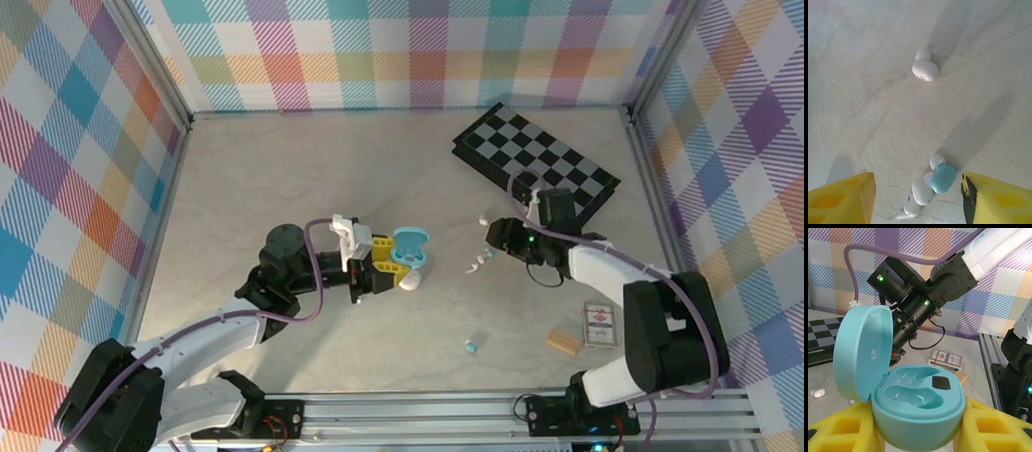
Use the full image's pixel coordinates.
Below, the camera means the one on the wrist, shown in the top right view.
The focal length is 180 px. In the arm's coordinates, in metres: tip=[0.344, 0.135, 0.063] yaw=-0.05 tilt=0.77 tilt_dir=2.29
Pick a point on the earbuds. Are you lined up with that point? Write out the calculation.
Earbuds: at (941, 178)
Where the gripper would land, going straight down: (958, 163)
Offset right in the picture ≈ -0.007 m
Offset up in the picture ≈ -0.008 m
Picture right, in the arm's axes = (cos(yaw), sin(yaw)) = (cos(-0.05), sin(-0.05)) = (0.999, -0.050)
Picture up, in the arm's axes = (-sin(yaw), cos(yaw)) = (0.050, 0.999)
Move = offset right × picture right + offset up × picture up = -0.007 × (0.999, -0.050) + (-0.008) × (0.050, 0.999) = (-0.007, -0.008) m
Target = tip + move = (0.344, 0.135) + (-0.007, -0.008) = (0.337, 0.127) m
Length of the move = √((-0.007)² + (-0.008)²) = 0.011 m
Lined up (within 0.02 m)? 0.011 < 0.02, so yes
